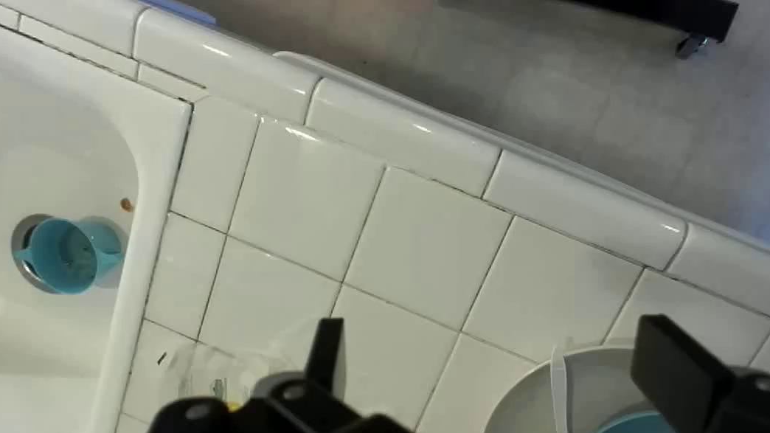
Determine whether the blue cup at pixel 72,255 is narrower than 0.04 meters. No.
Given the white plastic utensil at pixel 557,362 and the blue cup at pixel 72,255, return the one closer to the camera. The white plastic utensil.
